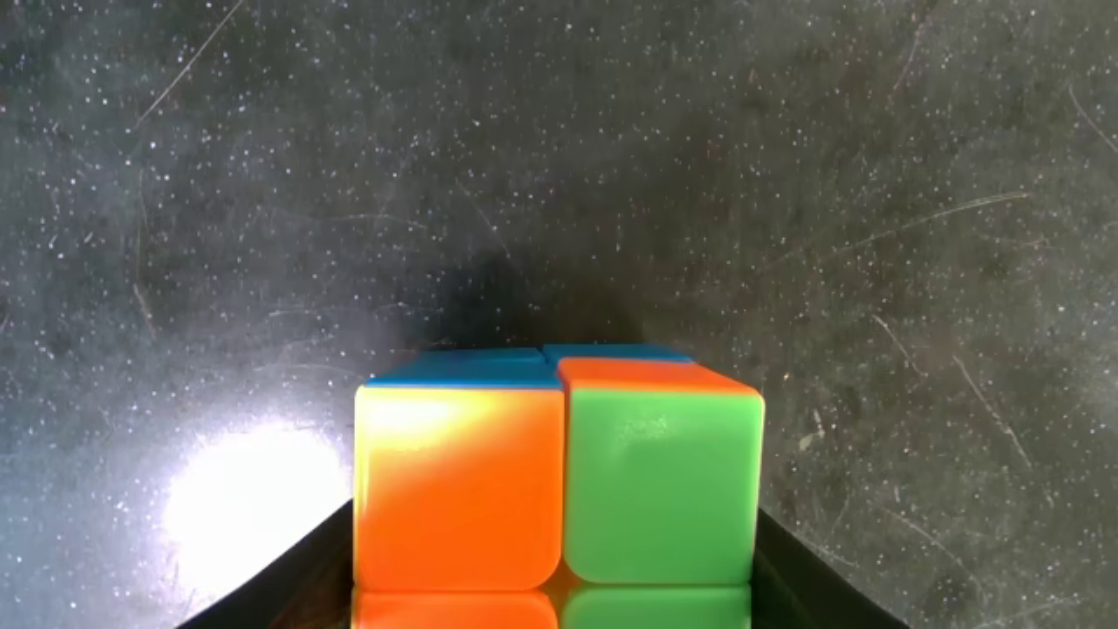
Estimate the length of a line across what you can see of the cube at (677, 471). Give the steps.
Actual size: about 2.5 cm
Edge pixels: (568, 471), (759, 471)
Size in pixels = 759 - 568 = 191 px
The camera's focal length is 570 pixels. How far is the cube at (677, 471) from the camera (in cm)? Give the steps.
Distance from the camera = focal length * actual size / size in pixels = 570 * 2.5 / 191 = 7.5 cm
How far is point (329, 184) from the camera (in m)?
0.109
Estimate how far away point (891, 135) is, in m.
0.121
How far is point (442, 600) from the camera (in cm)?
7.0
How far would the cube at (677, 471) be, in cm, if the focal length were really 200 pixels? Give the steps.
Distance from the camera = focal length * actual size / size in pixels = 200 * 2.5 / 191 = 2.6 cm
